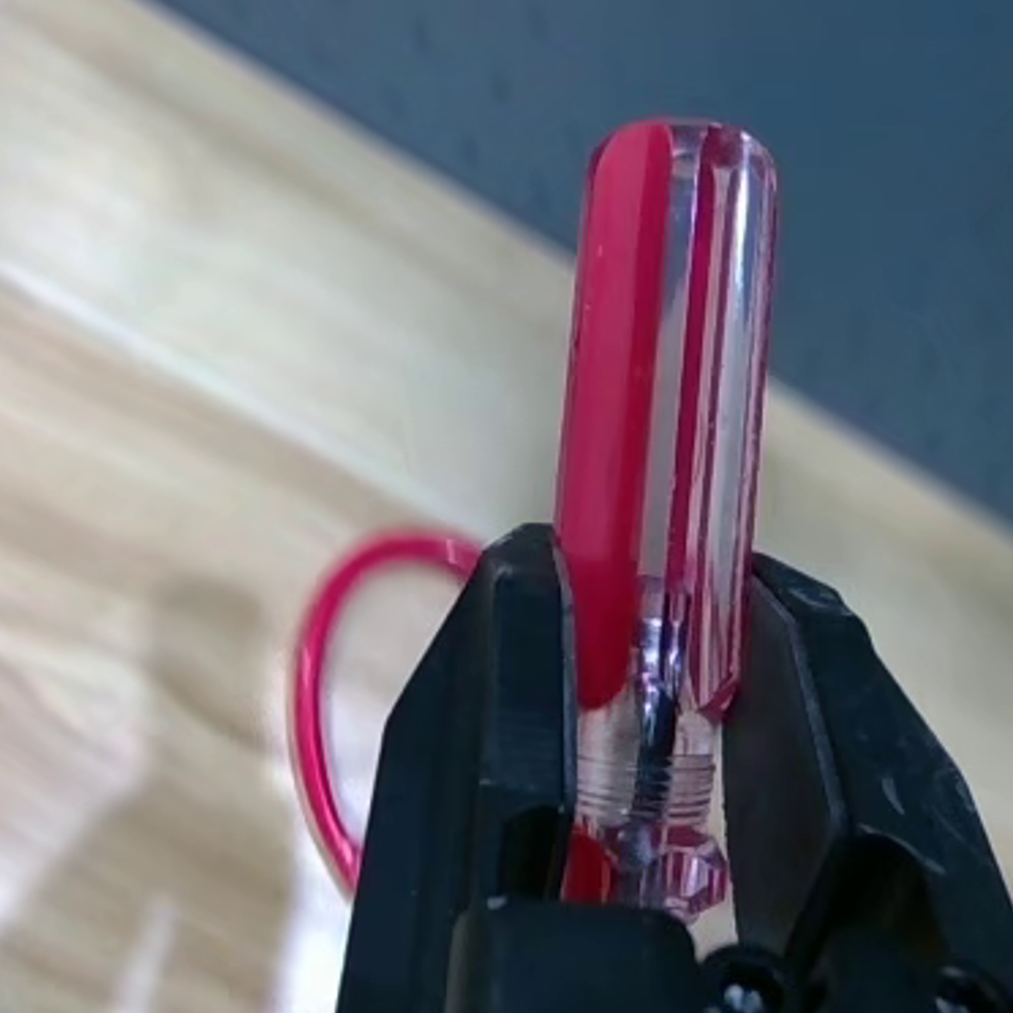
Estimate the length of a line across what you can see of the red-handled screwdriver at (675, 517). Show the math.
Actual size ≈ 2.2 cm
Edges: (558, 508), (753, 523)
Size in pixels = √((753 - 558)² + (523 - 508)²) = 196 px
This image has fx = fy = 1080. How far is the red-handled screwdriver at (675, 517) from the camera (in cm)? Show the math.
Depth = focal length × actual size / size in pixels = 1080 × 2.2 / 196 = 12.1 cm
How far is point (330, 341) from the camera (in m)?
0.278
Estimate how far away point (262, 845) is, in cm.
21.9
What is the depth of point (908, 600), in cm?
30.7
